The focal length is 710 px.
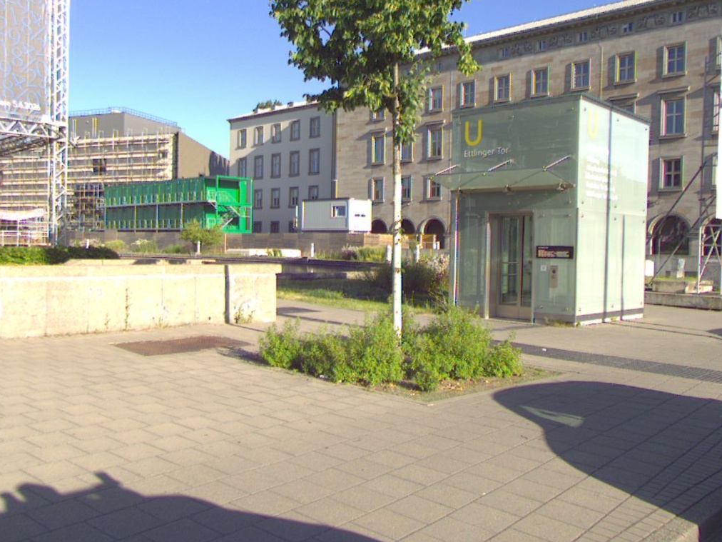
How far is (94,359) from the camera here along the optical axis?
294 inches

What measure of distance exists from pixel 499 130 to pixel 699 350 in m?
6.03

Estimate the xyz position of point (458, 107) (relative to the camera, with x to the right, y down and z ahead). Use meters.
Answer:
(2.05, -3.39, 15.55)

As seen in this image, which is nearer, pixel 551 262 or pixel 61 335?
pixel 61 335

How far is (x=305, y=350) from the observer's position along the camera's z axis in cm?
783

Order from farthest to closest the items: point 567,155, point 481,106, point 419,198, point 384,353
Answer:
point 419,198, point 481,106, point 567,155, point 384,353

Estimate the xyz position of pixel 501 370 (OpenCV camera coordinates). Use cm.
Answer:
(154, 107, 824)

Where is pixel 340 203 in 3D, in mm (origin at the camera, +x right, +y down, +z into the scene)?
(-1937, -5865, 63524)

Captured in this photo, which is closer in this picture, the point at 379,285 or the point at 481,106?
the point at 481,106

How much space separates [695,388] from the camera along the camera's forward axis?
25.9ft

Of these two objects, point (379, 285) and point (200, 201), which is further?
point (200, 201)

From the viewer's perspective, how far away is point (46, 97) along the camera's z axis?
16665 mm

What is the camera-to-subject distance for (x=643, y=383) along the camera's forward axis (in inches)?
315

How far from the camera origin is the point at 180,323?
418 inches

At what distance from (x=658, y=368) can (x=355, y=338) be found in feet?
12.8

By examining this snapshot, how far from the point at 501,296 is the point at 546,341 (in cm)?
445

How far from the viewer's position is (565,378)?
8201 millimetres

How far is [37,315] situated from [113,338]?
107 centimetres

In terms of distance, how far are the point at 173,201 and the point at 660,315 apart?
67163 mm

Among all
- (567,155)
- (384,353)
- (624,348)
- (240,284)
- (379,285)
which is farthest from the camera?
(379,285)

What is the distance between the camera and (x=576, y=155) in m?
13.8

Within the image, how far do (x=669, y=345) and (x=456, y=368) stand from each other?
4.80 m

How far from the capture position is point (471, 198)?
15.3 meters
